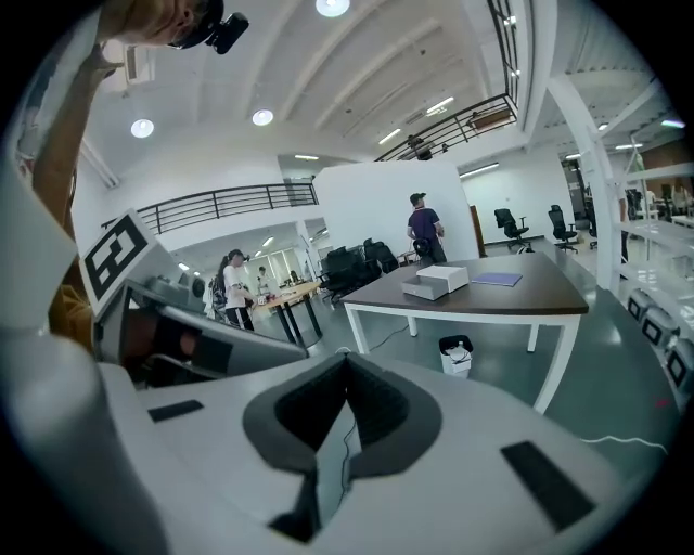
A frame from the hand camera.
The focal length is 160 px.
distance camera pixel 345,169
3.97 meters
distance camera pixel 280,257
5.10 meters
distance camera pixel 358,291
1.25 meters
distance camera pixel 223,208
3.58 meters
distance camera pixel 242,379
0.06 meters
